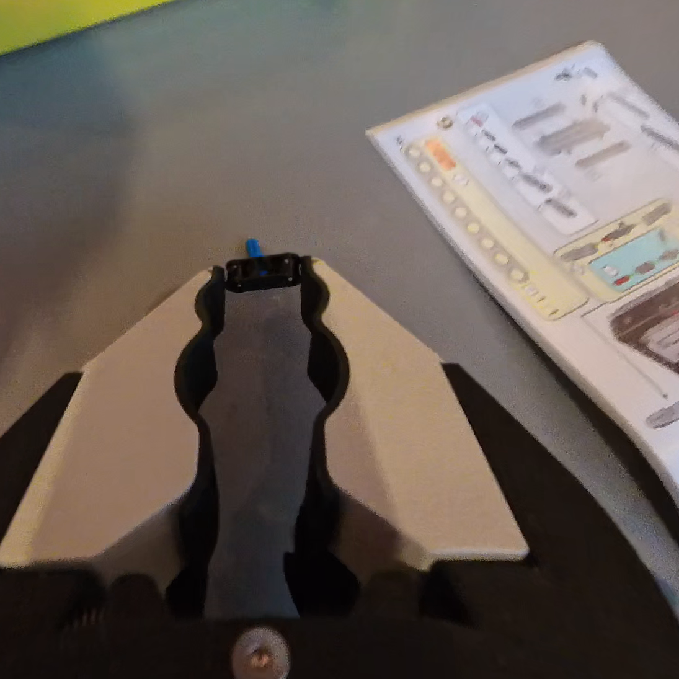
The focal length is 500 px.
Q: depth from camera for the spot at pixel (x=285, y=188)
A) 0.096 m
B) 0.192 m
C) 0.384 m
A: B) 0.192 m
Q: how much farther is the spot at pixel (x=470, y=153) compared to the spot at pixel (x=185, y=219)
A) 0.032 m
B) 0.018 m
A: A) 0.032 m
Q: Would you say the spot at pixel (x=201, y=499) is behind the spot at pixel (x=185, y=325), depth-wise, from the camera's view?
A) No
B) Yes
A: A) No
